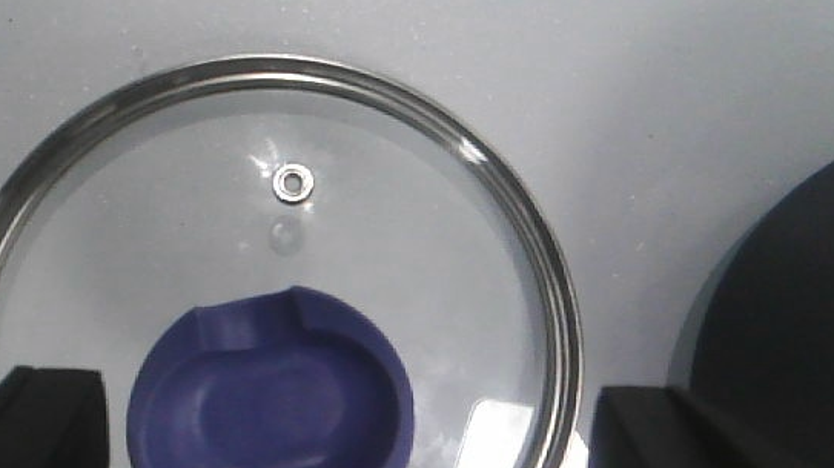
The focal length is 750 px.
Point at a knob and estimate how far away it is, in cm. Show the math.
Location: (271, 427)
Opposite edges: (131, 459), (411, 388)
Span in pixels = sqrt((411 - 131)^2 + (459 - 388)^2) = 289 px
Physical span ≈ 6.1 cm
Depth = focal length * physical span / span in pixels = 750 * 6.1 / 289 = 15.8 cm
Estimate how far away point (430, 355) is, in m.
0.221
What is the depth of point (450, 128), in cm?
21.2
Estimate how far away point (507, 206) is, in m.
0.211
